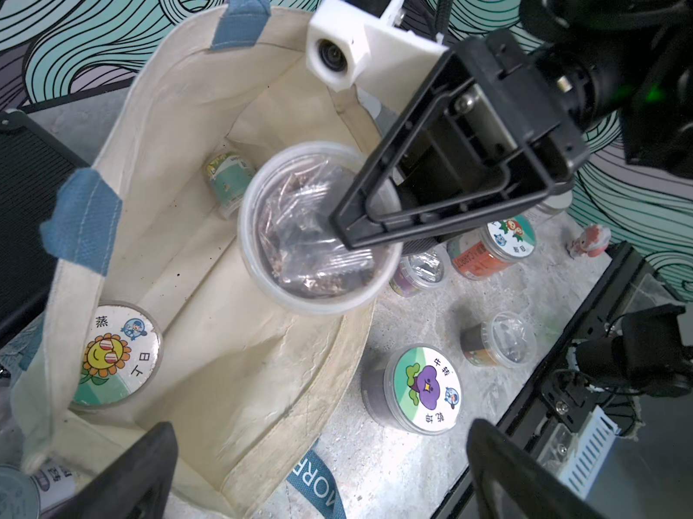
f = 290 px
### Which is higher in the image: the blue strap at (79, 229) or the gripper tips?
The blue strap at (79, 229)

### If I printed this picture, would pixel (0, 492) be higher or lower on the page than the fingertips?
Lower

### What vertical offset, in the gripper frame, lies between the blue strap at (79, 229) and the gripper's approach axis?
Up by 1.8 in

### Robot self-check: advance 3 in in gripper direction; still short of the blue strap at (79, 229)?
No

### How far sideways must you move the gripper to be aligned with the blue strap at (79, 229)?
Left by 3.9 in

